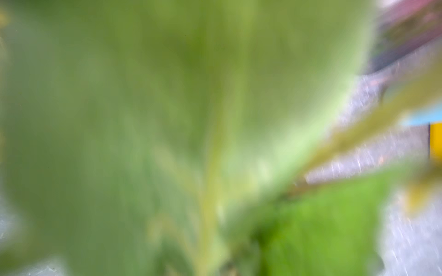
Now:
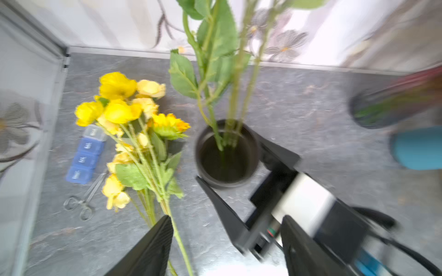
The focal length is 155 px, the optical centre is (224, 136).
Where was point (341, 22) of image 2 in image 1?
out of view
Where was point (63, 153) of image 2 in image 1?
out of view
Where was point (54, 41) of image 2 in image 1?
out of view
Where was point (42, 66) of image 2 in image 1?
out of view
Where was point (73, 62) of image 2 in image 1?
out of view
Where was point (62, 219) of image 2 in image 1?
out of view
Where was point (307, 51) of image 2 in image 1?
out of view
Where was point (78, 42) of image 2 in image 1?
out of view
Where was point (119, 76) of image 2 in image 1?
out of view
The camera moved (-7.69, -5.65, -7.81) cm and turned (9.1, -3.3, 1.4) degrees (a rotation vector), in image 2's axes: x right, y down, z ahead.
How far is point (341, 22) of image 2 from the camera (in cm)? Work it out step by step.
Same point in image 1: out of view, so can't triangulate
Estimated depth ≈ 36.1 cm
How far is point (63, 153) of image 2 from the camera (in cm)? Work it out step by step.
Same point in image 1: out of view, so can't triangulate
Estimated depth ≈ 33.8 cm
